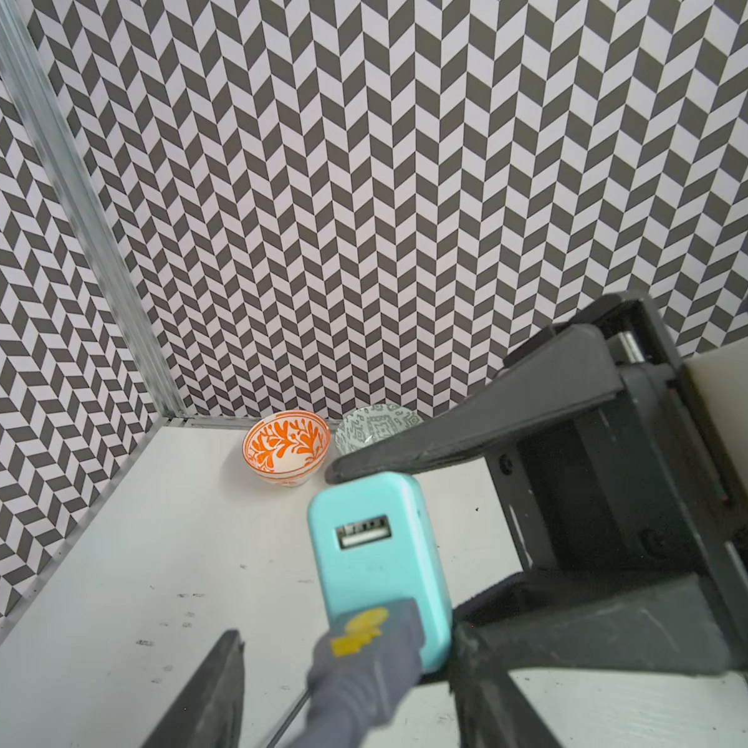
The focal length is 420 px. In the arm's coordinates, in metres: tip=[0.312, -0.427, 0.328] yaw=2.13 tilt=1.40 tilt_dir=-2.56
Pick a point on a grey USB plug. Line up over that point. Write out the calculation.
Grey USB plug: pixel (365, 661)
Spot straight below the gripper: (328, 640)
Error right in the image ≈ 0.009 m
Error up in the image ≈ -0.012 m
Image right, in the arm's axes = (cos(yaw), sin(yaw)) = (cos(2.13), sin(2.13)) = (-0.531, 0.848)
Image up, in the arm's axes = (-sin(yaw), cos(yaw)) = (-0.848, -0.531)
Move = error right × image right + error up × image up = 0.009 × (-0.531, 0.848) + (-0.012) × (-0.848, -0.531) = (0.005, 0.014) m
New position = tip + move = (0.312, -0.427) + (0.005, 0.014) = (0.317, -0.413) m
Length of the move = √(0.005² + 0.014²) = 0.015 m
Lined up before the move (within 0.02 m)? 0.015 < 0.02, so yes
